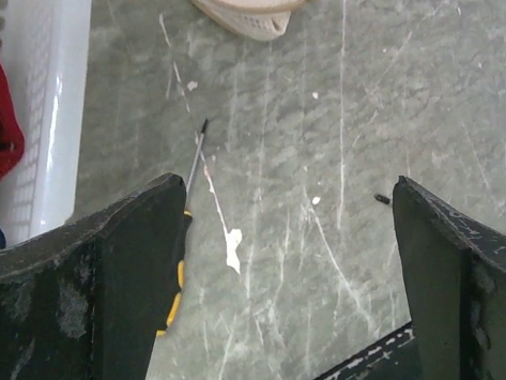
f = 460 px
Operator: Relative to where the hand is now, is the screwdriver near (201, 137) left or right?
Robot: left
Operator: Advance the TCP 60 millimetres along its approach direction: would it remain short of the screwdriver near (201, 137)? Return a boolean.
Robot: true
